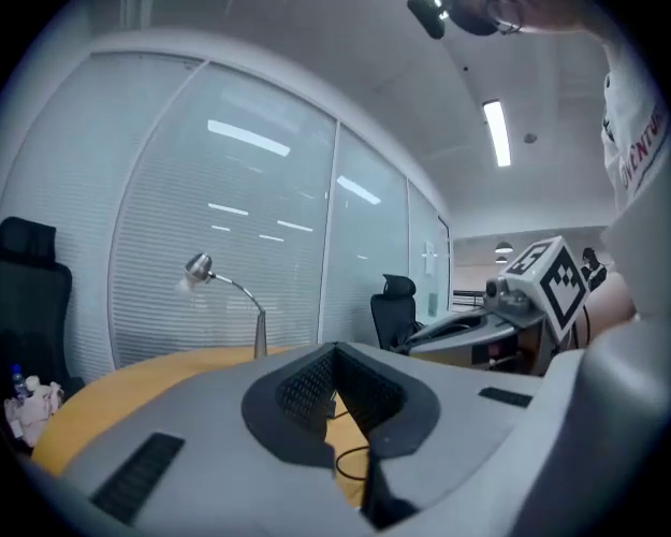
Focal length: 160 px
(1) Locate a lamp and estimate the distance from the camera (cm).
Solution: (199,269), 30.9 centimeters
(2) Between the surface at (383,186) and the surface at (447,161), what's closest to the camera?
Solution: The surface at (383,186) is nearer the lens.
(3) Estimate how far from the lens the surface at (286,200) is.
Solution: About 83.3 centimeters.
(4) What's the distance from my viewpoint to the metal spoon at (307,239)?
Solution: There isn't a metal spoon in this view.
